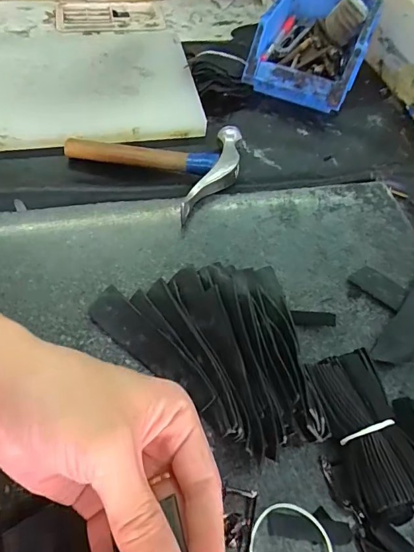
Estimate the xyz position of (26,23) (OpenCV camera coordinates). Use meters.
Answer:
(-0.246, -0.345, 0.553)

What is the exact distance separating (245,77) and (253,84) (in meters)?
0.01

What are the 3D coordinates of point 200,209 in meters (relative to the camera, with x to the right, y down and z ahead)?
(-0.006, -0.061, 0.379)

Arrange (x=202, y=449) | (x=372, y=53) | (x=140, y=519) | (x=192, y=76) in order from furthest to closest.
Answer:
(x=372, y=53)
(x=192, y=76)
(x=202, y=449)
(x=140, y=519)

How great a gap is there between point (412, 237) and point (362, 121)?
18.5 centimetres

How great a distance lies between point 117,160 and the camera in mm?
413

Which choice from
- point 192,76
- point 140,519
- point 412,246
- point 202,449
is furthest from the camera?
point 192,76

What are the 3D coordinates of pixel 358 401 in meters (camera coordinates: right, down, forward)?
(0.092, 0.077, 0.257)

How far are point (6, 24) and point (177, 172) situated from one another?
349mm

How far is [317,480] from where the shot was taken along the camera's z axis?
0.864ft

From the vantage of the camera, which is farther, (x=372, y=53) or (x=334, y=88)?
(x=372, y=53)

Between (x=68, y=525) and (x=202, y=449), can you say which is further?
(x=68, y=525)

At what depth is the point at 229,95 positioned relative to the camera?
1.571 ft

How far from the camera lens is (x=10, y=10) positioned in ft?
1.86

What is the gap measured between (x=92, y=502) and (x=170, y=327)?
121 mm

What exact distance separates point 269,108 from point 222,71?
0.07 meters

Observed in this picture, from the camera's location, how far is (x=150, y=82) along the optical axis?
0.47 meters

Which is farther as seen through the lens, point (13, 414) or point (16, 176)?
point (16, 176)

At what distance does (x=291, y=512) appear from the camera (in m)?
0.25

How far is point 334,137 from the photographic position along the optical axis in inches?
18.40

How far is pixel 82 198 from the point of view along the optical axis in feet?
1.26

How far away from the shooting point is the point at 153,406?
189mm

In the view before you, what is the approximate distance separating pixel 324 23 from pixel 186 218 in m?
0.35
